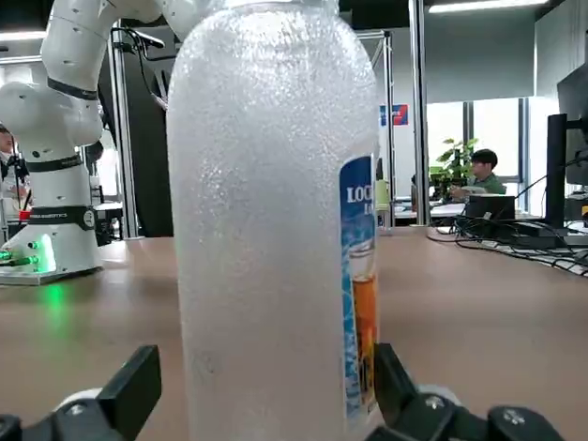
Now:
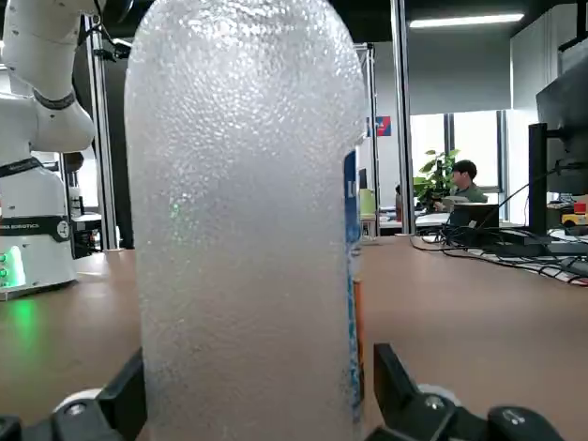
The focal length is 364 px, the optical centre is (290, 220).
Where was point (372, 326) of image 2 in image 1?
[385, 318]
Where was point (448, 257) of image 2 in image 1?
[462, 248]
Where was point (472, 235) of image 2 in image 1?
[486, 226]
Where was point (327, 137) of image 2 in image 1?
[339, 149]
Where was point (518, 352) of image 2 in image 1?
[523, 341]
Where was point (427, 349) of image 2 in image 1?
[435, 336]
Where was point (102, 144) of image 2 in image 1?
[123, 135]
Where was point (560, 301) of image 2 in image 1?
[570, 293]
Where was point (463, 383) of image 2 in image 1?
[468, 368]
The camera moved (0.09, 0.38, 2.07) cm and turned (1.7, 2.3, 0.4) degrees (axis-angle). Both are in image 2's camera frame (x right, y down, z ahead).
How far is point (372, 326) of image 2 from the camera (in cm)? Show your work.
Same point in image 1: (385, 318)
Lens distortion: small
Corrected for the turn = (385, 318) rotated by (-1.7, -2.3, -0.4) degrees = (371, 328)
Disparity in y = 328 - 326 = 2 px, too small to triangulate
Depth by eye ≈ 44.5 cm
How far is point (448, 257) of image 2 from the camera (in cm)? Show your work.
Same point in image 1: (462, 248)
Lens distortion: small
Corrected for the turn = (462, 248) rotated by (-1.7, -2.3, -0.4) degrees = (445, 257)
Disparity in x = 445 - 448 = -3 px, too small to triangulate
Depth by eye ≈ 90.2 cm
